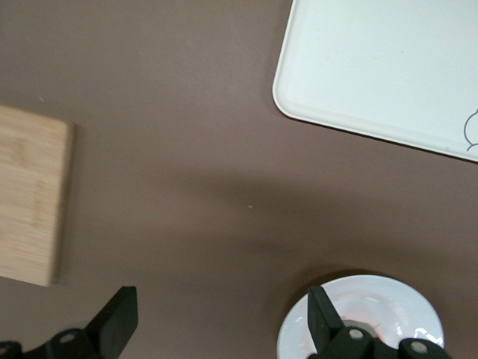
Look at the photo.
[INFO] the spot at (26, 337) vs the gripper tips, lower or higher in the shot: lower
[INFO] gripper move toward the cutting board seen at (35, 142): 26 cm left / 10 cm up / 22 cm forward
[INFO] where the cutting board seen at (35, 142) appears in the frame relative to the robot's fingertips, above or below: above
